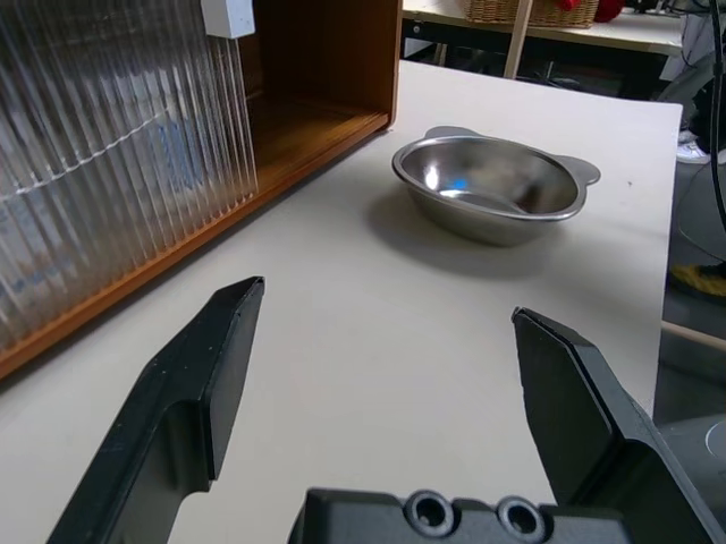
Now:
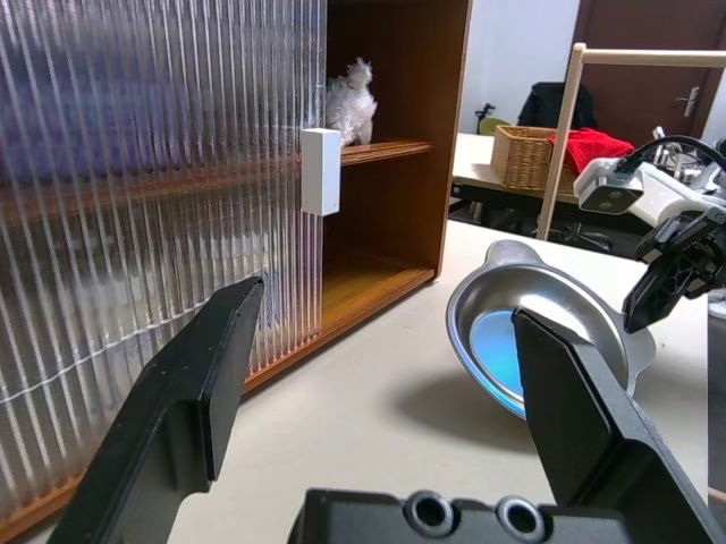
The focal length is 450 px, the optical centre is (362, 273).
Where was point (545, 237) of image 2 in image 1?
[512, 79]
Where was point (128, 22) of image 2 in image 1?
out of view
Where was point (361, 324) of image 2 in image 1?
[306, 181]
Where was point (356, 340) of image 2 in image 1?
[301, 198]
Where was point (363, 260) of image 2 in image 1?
[306, 108]
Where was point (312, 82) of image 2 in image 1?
out of view
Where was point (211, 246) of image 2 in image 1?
[87, 82]
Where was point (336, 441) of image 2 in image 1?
[279, 306]
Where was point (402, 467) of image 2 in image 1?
[351, 327]
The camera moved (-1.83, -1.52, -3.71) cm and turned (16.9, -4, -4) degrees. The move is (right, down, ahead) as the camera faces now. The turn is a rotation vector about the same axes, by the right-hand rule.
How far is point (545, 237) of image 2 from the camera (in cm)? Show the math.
Match in image 1: (512, 79)
Lens distortion: small
Without the rotation = (512, 79) rotated by (-16.9, 4, 4) degrees = (543, 231)
Shift in y = 231 − 237 = -6 px, too small to triangulate
Estimated depth ≈ 99.7 cm
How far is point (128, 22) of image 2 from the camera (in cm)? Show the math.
Match in image 1: out of view, so can't triangulate
Estimated depth ≈ 19.5 cm
